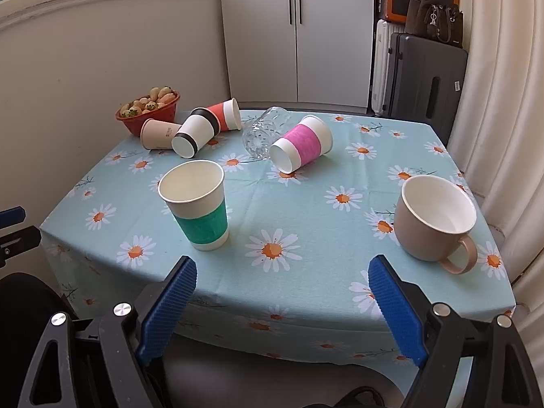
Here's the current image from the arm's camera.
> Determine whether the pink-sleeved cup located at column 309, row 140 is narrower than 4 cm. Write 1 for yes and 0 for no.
0
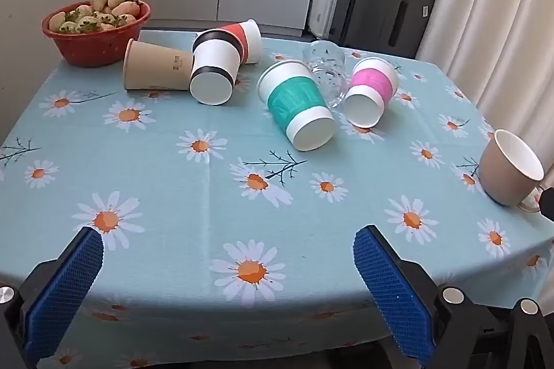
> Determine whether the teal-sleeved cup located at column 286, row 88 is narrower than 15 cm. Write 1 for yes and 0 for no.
1
